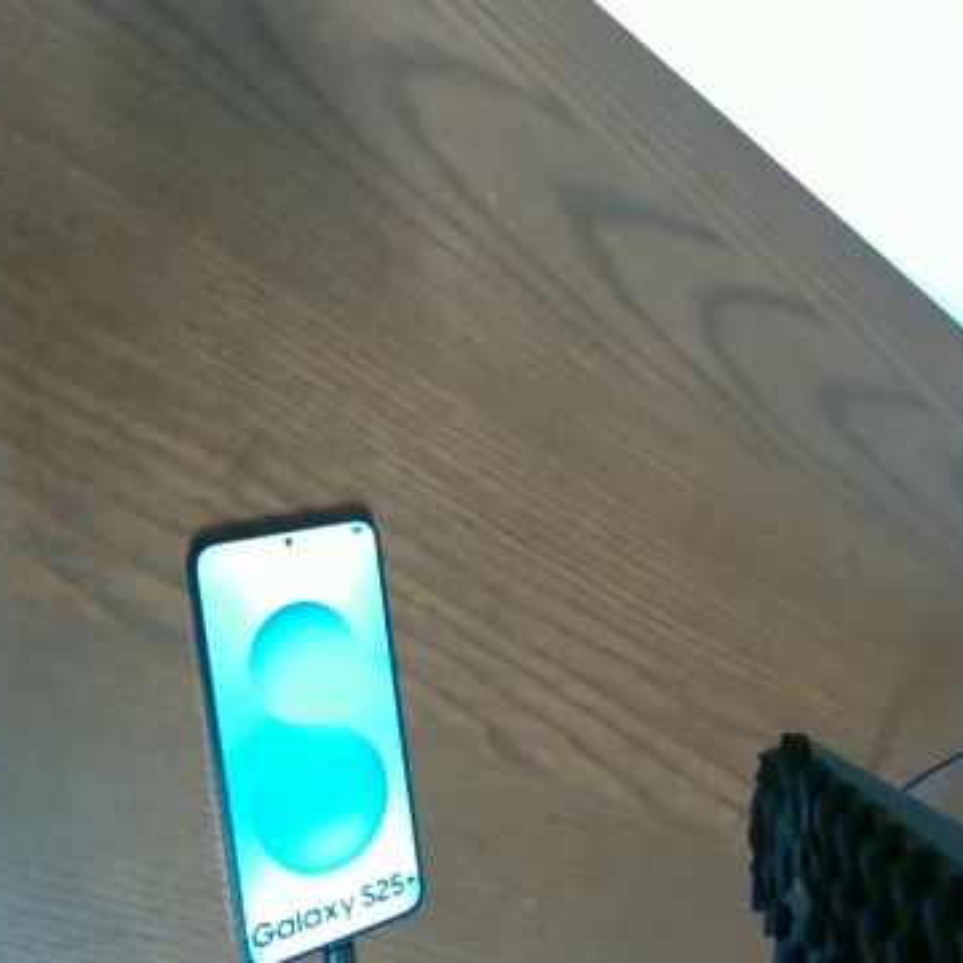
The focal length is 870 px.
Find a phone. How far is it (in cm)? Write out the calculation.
Position in the image: (287, 579)
Opposite edges: (214, 747), (403, 722)
Apparent size = √((403 − 214)² + (747 − 722)²) = 191 px
Real size ≈ 7.5 cm
Distance from the camera = focal length × real size ÷ apparent size = 870 × 7.5 ÷ 191 = 34.2 cm
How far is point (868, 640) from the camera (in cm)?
49.6
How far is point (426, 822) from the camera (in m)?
0.35
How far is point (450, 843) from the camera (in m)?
0.36
